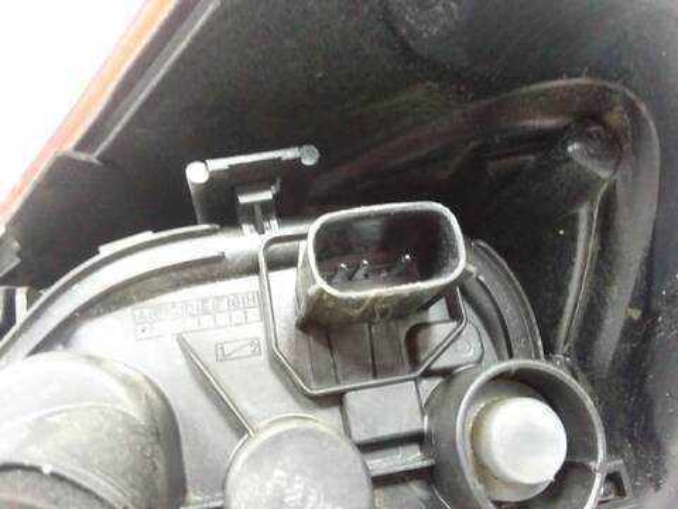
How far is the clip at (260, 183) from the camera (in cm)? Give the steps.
Edge pixels: (185, 178), (319, 157)
Real size: about 2.9 cm
Size in the image = sqrt((319 - 185)^2 + (178 - 157)^2) = 136 px
Focal length: about 490 px
Depth = focal length * real size / size in the image = 490 * 2.9 / 136 = 10.4 cm
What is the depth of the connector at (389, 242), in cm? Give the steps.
Edge pixels: (296, 274), (465, 248)
Real size: about 3.6 cm
Size in the image = sqrt((465 - 296)^2 + (274 - 248)^2) = 171 px
Depth = focal length * real size / size in the image = 490 * 3.6 / 171 = 10.3 cm
